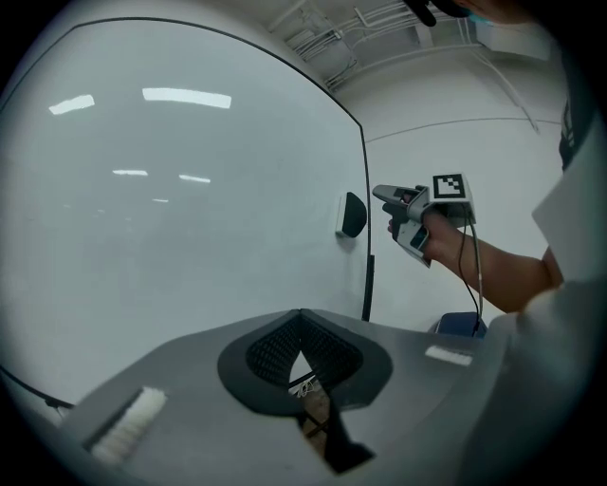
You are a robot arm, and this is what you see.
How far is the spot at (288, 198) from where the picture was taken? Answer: 10.4 inches
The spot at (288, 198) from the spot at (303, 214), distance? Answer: 1.7 inches
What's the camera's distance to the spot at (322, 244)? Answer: 12.6 inches
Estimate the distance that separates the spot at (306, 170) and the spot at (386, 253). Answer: 34.8 inches
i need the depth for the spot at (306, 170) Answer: 11.6 inches
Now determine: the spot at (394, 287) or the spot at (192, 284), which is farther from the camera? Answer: the spot at (394, 287)
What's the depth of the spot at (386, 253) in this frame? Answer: 36.2 inches
